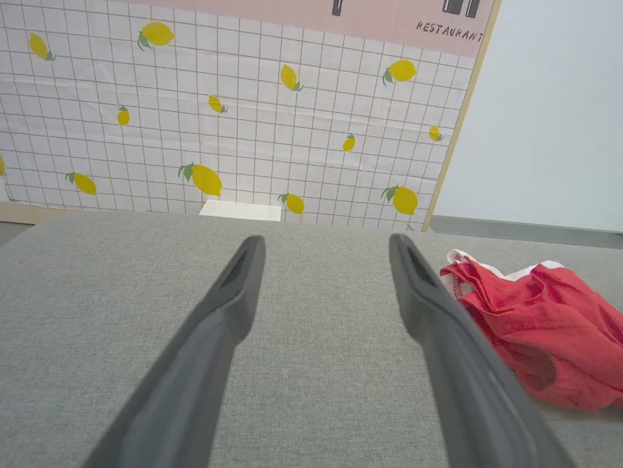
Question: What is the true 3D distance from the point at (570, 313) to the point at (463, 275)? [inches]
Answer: 3.2 inches

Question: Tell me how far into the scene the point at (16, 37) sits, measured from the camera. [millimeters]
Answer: 706 millimeters

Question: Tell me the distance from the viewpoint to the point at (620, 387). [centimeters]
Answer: 21.2 centimeters

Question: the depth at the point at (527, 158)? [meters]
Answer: 1.133 meters

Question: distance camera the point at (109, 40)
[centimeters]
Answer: 72.7 centimeters

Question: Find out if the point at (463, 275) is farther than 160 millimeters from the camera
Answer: yes

